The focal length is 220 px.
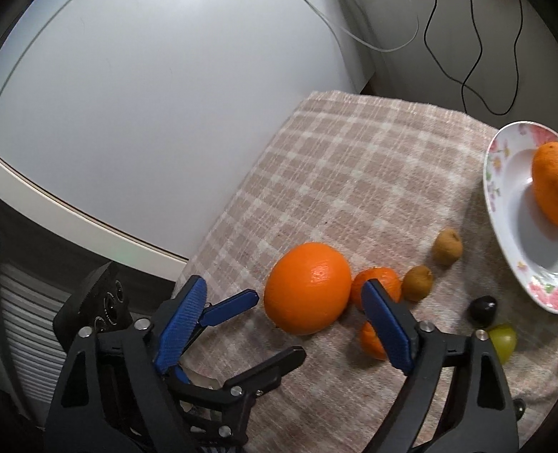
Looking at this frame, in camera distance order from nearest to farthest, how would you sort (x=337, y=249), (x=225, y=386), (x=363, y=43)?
(x=225, y=386), (x=337, y=249), (x=363, y=43)

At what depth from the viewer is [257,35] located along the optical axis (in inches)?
9.26

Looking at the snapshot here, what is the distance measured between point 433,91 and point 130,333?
63.5cm

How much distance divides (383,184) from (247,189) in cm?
18.0

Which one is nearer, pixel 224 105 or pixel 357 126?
pixel 357 126

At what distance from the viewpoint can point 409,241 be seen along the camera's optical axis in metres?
0.162

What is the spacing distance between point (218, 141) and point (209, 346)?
27.1 cm

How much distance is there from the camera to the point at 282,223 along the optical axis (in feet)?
0.800

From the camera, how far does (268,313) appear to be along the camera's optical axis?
164 millimetres

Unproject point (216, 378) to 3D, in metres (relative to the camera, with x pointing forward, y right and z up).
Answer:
(0.203, -0.072, -0.176)

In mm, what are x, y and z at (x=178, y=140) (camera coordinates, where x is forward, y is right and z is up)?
(251, -132, 111)

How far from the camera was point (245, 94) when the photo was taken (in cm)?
27.6

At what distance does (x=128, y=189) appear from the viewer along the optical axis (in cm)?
23.5

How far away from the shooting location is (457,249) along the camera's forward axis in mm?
120

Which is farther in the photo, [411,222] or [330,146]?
[330,146]

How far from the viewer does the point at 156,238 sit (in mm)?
289

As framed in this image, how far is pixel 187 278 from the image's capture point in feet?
0.980

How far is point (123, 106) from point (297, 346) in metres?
0.299

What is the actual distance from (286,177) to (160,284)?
259 millimetres

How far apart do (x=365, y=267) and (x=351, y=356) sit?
77 millimetres

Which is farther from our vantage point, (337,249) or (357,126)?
(357,126)

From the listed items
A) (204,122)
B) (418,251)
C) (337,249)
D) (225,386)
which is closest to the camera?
(225,386)

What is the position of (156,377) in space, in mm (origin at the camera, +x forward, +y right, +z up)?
(50, -39, -49)
